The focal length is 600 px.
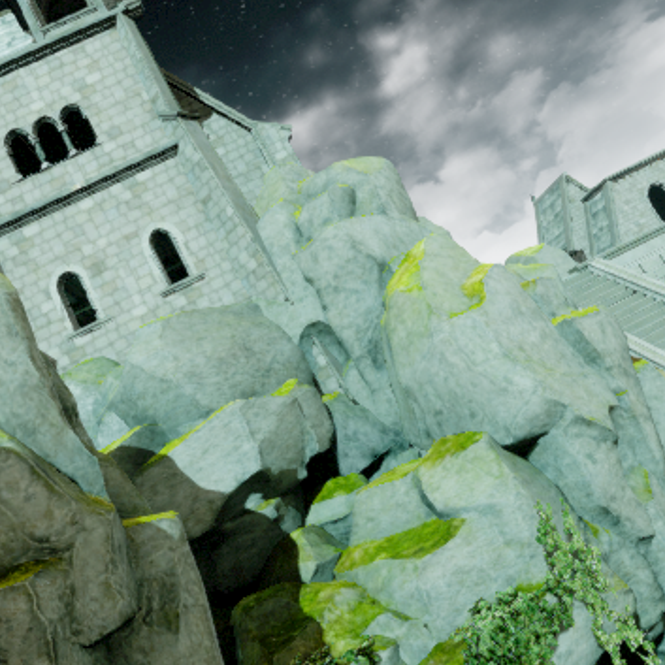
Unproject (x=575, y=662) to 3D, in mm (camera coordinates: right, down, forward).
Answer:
(3766, 5209, 9872)

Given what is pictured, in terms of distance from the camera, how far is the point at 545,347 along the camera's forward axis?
1293 cm

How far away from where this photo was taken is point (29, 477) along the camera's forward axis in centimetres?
603

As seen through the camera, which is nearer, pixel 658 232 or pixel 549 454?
pixel 549 454

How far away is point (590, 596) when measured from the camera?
33.7 feet

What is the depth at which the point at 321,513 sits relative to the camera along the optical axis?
46.7 ft

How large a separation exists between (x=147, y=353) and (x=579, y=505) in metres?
9.75

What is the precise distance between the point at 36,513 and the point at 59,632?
1219 mm

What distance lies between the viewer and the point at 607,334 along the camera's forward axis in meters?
13.8

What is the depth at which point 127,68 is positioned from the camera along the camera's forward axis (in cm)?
1940

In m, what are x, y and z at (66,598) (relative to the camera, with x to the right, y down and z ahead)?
(-2.58, 2.57, 5.53)

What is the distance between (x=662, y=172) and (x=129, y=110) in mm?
40614

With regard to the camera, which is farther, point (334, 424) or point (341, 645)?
point (334, 424)

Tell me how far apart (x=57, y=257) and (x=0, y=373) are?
12.5 m

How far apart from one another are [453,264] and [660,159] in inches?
1566

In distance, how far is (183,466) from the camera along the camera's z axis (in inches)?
506

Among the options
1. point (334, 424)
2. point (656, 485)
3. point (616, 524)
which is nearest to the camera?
point (616, 524)

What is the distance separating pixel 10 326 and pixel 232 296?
36.9 ft

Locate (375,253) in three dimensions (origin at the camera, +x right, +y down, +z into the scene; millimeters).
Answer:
(1035, -2045, 15926)

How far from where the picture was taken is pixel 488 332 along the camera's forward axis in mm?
12287

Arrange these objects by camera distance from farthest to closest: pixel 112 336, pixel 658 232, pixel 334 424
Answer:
1. pixel 658 232
2. pixel 112 336
3. pixel 334 424

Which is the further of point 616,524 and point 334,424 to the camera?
point 334,424

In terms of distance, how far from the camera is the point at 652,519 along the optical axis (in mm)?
12423
